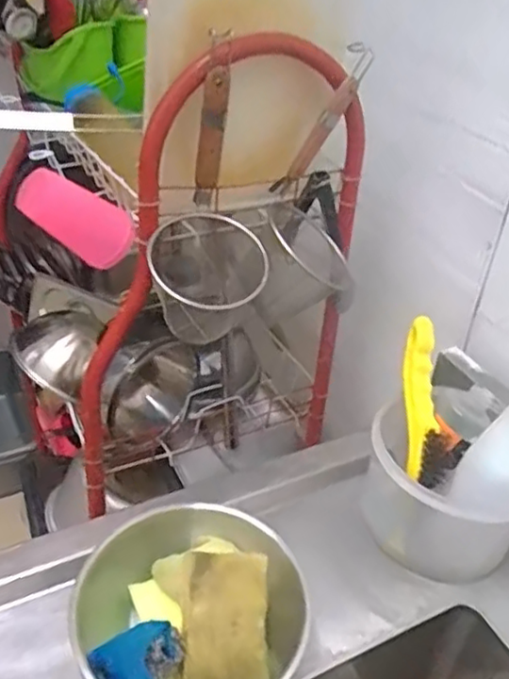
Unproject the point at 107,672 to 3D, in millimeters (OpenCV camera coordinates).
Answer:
(-114, 259, 522)

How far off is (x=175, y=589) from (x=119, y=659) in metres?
0.077

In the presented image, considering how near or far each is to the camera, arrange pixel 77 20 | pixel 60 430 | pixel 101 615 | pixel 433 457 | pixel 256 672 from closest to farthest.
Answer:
pixel 256 672 < pixel 101 615 < pixel 433 457 < pixel 77 20 < pixel 60 430

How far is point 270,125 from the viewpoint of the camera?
737 mm

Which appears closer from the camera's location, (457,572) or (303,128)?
(457,572)

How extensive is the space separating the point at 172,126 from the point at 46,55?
509mm

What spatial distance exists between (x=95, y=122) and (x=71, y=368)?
15.37 inches

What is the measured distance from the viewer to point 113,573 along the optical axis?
0.616 metres

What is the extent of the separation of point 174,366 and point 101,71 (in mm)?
526

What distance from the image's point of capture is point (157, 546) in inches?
24.54

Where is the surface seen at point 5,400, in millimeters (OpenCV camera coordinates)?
(-861, 208, 2266)

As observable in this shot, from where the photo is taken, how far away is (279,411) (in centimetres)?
109.5

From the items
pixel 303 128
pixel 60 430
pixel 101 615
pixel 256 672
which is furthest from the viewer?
pixel 60 430

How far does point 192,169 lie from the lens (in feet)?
2.412

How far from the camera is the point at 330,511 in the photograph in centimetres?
74.9

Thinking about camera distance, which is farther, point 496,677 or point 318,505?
point 318,505

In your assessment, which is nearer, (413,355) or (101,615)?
(101,615)

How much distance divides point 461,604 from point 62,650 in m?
0.389

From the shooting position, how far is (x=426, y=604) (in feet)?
2.204

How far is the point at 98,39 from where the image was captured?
1.040 metres

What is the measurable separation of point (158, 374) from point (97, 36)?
1.826ft

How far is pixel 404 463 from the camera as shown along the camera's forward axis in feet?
2.310

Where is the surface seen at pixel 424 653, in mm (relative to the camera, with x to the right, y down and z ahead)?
(172, 317, 675)
